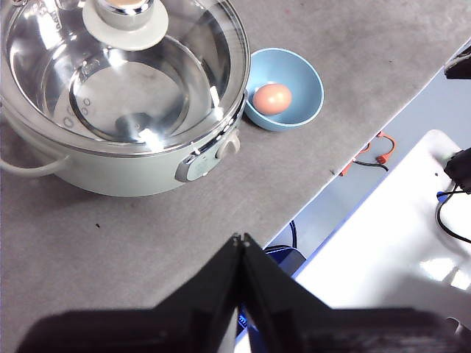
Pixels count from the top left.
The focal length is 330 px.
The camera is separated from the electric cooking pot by 41 cm.
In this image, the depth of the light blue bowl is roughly 47 cm.
